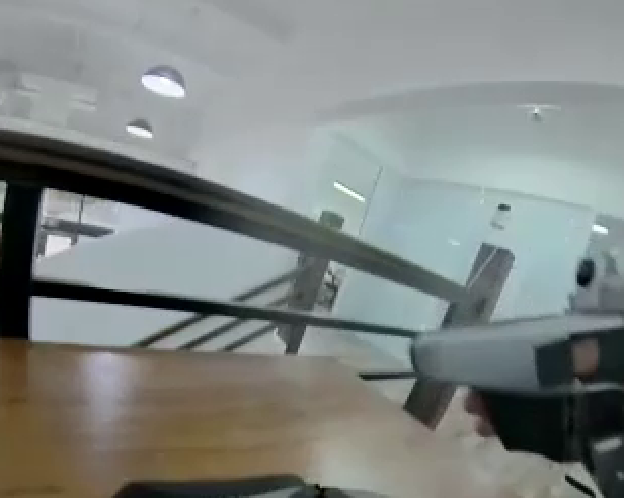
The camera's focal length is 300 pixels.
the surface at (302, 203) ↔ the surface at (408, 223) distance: 1.7 meters.
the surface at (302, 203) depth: 3.7 meters.
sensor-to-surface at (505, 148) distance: 3.5 meters.
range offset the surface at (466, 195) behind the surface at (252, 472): 3.7 meters.
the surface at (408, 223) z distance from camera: 4.5 meters.
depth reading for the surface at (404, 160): 4.6 meters.
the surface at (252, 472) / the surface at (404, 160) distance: 4.9 meters.
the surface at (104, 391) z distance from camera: 0.3 meters.
